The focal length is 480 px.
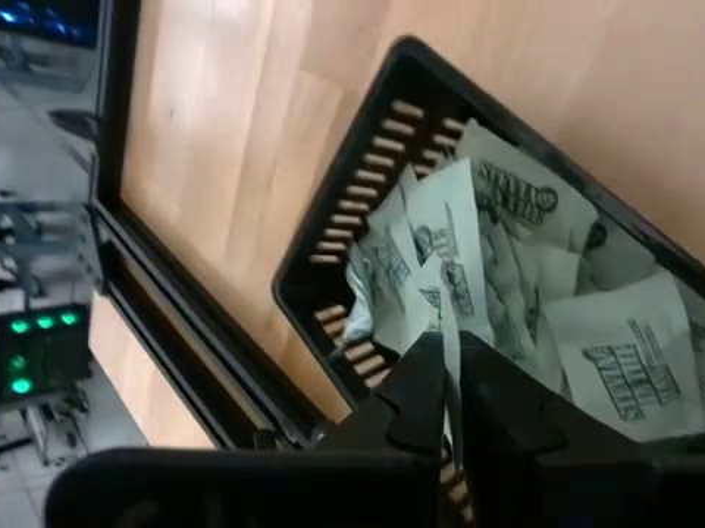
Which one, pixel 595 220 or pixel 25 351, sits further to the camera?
pixel 25 351

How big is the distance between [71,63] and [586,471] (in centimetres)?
336.0

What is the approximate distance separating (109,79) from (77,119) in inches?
2.09

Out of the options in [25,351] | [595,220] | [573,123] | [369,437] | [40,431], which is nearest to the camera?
[369,437]

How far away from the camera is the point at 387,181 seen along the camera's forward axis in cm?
17.1

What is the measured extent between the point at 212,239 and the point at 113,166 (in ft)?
0.478

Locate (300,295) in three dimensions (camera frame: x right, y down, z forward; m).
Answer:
(-0.021, 0.013, 0.196)

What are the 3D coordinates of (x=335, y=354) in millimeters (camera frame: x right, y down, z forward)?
(-6, 36, 189)

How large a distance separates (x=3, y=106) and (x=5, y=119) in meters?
0.090

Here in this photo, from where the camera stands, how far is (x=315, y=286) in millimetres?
196

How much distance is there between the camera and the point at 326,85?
24.1 cm

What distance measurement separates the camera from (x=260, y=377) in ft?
0.932

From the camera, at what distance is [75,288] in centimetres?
321.1

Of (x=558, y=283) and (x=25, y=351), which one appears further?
(x=25, y=351)

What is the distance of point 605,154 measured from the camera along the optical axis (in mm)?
154

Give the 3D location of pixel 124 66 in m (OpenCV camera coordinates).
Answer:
(-0.175, -0.152, 0.377)

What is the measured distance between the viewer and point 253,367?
290mm

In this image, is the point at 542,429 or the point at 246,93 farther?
the point at 246,93

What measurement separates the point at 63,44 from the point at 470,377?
3.132m

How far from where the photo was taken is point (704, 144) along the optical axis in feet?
0.440

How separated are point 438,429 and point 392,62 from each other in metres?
0.117

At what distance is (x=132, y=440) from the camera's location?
9.139ft

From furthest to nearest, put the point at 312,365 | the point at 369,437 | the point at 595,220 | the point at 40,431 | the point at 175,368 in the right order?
the point at 40,431 > the point at 175,368 > the point at 312,365 > the point at 595,220 > the point at 369,437
